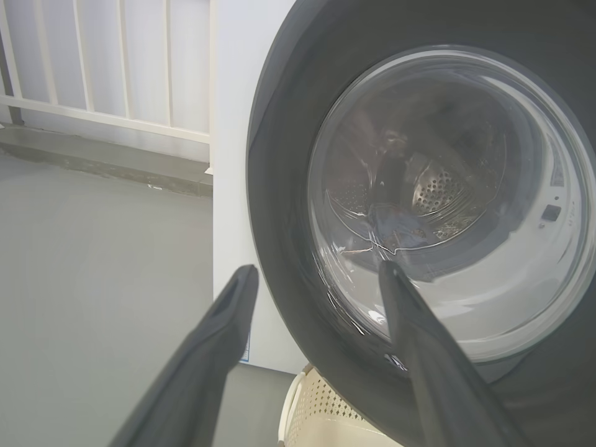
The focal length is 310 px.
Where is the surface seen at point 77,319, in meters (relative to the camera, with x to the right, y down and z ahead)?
(-0.478, 0.208, 0.690)

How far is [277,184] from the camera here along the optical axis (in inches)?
15.90

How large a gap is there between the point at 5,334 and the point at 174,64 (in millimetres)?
878

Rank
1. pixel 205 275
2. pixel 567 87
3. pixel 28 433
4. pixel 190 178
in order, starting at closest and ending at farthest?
pixel 567 87 < pixel 28 433 < pixel 205 275 < pixel 190 178

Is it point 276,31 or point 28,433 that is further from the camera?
point 28,433

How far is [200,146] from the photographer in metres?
1.24

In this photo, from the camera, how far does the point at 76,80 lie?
3.696ft

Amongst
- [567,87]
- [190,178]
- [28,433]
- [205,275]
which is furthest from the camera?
[190,178]

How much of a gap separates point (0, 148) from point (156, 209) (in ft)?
2.53

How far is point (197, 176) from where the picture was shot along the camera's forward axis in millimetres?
1178

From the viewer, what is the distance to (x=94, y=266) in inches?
32.77

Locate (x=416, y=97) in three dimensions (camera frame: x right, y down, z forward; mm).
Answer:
(150, -161, 369)

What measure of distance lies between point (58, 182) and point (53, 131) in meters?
0.29

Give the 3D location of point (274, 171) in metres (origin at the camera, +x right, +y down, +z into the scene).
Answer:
(-0.030, -0.067, 0.396)

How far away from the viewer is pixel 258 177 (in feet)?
1.32

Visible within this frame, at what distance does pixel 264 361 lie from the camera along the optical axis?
0.61 metres

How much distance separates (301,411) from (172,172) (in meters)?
0.97

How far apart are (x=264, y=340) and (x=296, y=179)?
0.34m

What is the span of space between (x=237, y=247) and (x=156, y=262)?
0.48 meters

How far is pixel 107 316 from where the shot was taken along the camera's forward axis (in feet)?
2.32

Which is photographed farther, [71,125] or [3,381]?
[71,125]

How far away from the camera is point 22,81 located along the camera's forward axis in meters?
1.18

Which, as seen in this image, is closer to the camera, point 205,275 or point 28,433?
point 28,433
